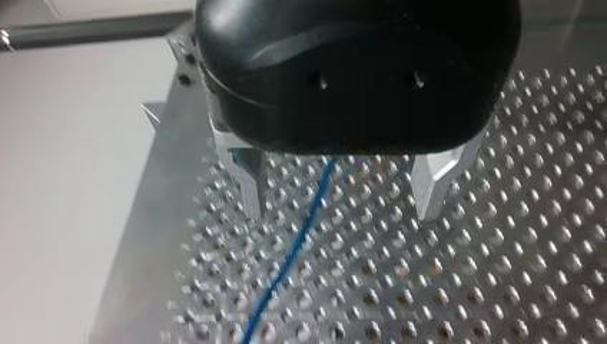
Tell me the distance from the camera to the spot at pixel 378,202. [millimeters] A rough figure will do. 303mm
Where along the depth axis is the spot at pixel 324,324, counting from the camera? [millimeters] A rough figure will do. 255mm
Length of the straight line joining the spot at pixel 75,211 and the spot at pixel 378,202? [millimeters] A rough figure will do. 1214mm
the depth at the spot at pixel 566,172? [millimeters] A rough figure will do. 297mm
What is the Euclidean distance between the spot at pixel 218,201 and the spot at pixel 566,172? [millimeters] A rough figure will do. 242mm
